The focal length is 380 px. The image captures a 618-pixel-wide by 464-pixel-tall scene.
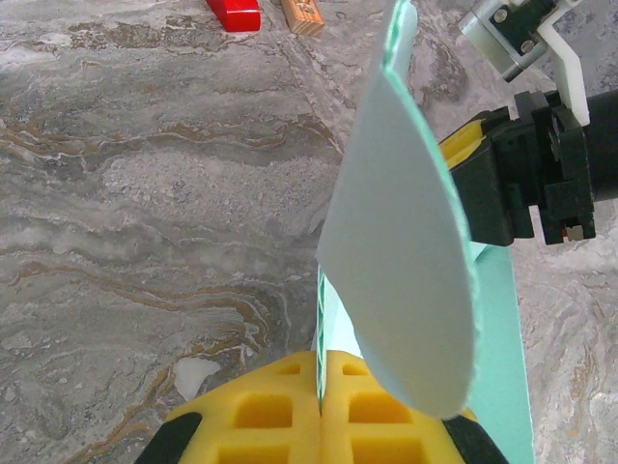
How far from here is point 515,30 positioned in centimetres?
17.5

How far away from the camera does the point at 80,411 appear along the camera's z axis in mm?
159

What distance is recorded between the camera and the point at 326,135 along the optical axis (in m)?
0.30

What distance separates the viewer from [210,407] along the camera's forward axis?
65mm

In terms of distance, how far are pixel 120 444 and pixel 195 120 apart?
0.19 metres

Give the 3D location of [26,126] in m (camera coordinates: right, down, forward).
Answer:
(-0.162, -0.060, 0.211)

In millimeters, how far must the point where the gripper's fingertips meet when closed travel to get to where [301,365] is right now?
14

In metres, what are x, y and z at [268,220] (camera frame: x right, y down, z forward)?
(-0.028, -0.007, 0.240)

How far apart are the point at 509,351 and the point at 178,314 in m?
0.18

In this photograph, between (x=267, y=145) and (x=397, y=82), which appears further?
(x=267, y=145)

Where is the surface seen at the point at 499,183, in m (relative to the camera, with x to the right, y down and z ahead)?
(0.097, -0.026, 0.197)

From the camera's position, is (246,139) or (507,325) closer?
(507,325)

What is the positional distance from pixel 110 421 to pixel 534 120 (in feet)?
0.80

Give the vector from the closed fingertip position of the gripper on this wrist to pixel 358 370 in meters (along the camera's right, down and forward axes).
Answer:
(0.008, -0.006, -0.014)

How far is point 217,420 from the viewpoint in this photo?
0.06m

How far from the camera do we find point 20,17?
24.5 centimetres

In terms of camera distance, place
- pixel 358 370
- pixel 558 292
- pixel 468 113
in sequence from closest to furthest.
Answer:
pixel 358 370 < pixel 558 292 < pixel 468 113

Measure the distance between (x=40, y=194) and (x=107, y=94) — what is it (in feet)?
0.28

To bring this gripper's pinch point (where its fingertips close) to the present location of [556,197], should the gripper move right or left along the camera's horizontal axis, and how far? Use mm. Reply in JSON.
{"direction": "right", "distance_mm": 115}

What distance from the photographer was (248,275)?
0.22 metres

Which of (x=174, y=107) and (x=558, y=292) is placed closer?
(x=174, y=107)

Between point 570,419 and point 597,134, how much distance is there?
0.19 m

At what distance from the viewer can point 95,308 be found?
0.591 feet

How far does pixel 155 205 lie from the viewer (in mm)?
218

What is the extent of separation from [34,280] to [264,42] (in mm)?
256

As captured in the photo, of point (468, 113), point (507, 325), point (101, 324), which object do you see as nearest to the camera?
point (101, 324)

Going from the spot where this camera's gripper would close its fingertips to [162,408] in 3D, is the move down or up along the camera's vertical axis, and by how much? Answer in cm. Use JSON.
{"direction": "down", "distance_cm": 4.5}
